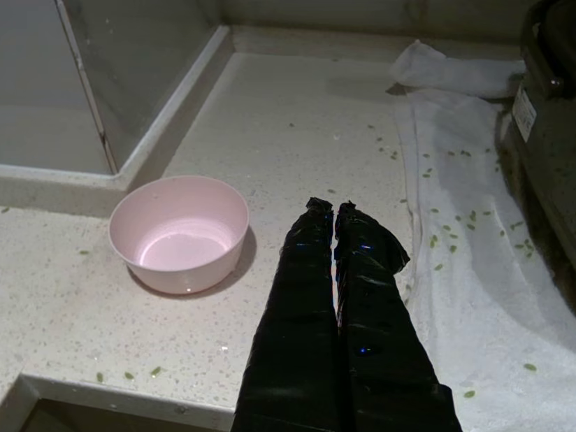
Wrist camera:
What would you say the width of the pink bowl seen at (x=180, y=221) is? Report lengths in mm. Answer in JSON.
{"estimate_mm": 115}
